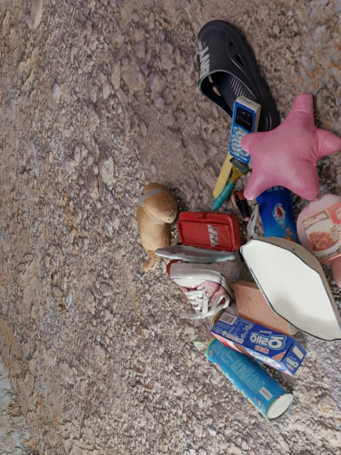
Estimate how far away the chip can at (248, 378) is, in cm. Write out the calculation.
Opposite edges: (209, 341), (285, 412)
True size across the line of sight ~ 21.6 cm
Size in pixels = sqrt((285 - 209)**2 + (412 - 341)**2) = 104 px
Focal length ~ 580 px
Distance = focal length * true size / size in pixels = 580 * 21.6 / 104 = 120.5 cm
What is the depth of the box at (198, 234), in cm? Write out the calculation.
Opposite edges: (155, 251), (236, 253)
True size across the line of sight ~ 16.6 cm
Size in pixels = sqrt((236 - 155)**2 + (253 - 251)**2) = 81 px
Distance = focal length * true size / size in pixels = 580 * 16.6 / 81 = 118.9 cm
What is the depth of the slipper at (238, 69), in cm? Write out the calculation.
Opposite edges: (209, 21), (259, 131)
True size across the line of sight ~ 22.3 cm
Size in pixels = sqrt((259 - 209)**2 + (131 - 21)**2) = 121 px
Distance = focal length * true size / size in pixels = 580 * 22.3 / 121 = 106.9 cm
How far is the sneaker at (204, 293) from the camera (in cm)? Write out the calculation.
Opposite edges: (169, 278), (225, 278)
True size across the line of sight ~ 11.1 cm
Size in pixels = 225 - 169 = 56 px
Distance = focal length * true size / size in pixels = 580 * 11.1 / 56 = 115.0 cm
